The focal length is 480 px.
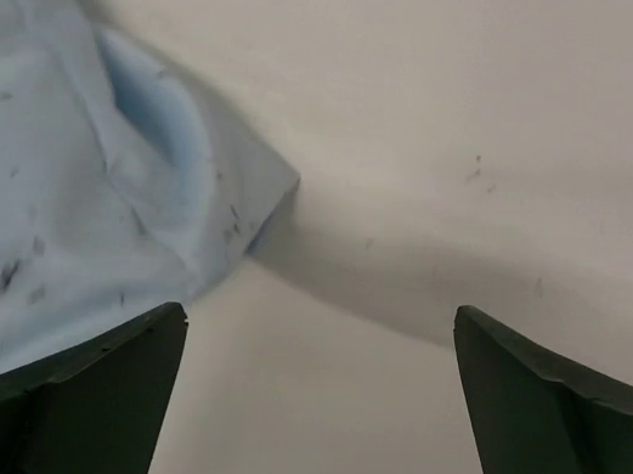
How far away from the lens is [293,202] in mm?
308

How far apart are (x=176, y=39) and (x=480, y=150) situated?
0.202 meters

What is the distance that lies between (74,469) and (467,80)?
28.9 cm

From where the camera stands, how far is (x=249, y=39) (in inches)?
11.85

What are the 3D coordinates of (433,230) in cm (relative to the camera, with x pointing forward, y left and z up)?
(30.6, -7.6, 0.4)

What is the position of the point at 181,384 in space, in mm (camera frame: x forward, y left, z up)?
(320, 90, -99)

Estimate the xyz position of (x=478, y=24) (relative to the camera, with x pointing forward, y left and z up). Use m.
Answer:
(0.295, -0.100, 0.132)

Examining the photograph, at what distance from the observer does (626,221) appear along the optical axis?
301 millimetres

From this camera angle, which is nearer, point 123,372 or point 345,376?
point 123,372

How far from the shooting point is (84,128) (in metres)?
0.261

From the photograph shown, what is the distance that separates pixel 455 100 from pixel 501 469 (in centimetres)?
24.4

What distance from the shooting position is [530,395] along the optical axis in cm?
8.9

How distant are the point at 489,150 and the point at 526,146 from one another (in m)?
0.024

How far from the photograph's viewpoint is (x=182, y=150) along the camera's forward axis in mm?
264

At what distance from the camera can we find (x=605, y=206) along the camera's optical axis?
0.300 metres

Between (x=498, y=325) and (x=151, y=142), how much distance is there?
21.8 centimetres

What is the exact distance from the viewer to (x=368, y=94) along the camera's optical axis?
0.988ft

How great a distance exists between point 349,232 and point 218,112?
0.108m

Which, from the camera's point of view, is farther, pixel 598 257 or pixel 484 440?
pixel 598 257

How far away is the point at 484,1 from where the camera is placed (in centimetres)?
29.3

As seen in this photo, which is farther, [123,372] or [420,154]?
[420,154]
